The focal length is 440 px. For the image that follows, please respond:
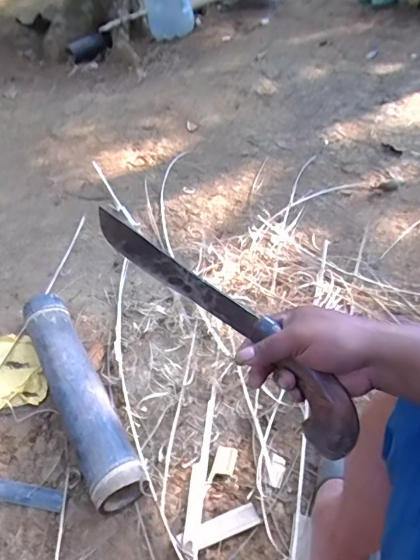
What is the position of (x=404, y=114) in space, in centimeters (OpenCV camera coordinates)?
(87.3, -74.5, 196.2)

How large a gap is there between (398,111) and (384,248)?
1.059 metres

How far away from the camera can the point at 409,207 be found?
141.2cm

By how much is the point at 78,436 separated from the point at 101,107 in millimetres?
1574

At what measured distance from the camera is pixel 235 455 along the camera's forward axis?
81.0 cm

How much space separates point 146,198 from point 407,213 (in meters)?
0.833

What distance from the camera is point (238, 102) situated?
1899 millimetres

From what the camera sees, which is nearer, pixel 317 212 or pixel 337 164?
pixel 317 212

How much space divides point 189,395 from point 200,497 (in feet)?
0.649

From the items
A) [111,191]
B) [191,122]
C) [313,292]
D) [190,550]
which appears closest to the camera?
[190,550]

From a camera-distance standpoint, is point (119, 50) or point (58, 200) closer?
point (58, 200)

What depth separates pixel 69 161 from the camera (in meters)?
1.569

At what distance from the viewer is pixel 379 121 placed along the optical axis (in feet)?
6.169

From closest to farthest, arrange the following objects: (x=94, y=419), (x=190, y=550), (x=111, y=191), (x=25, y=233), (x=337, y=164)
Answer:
(x=190, y=550), (x=94, y=419), (x=25, y=233), (x=111, y=191), (x=337, y=164)

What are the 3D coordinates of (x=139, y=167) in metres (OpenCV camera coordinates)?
(-0.251, -0.400, 1.550)

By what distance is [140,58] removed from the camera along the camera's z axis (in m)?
2.409

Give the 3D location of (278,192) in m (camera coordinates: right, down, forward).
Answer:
(0.223, -0.284, 1.424)

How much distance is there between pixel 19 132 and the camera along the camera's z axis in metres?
1.778

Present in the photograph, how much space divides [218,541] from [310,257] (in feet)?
2.302

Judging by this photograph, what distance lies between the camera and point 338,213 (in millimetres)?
1352

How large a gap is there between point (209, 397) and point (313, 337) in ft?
1.840

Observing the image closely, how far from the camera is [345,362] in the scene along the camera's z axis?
0.371 m

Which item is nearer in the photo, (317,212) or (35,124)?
(317,212)
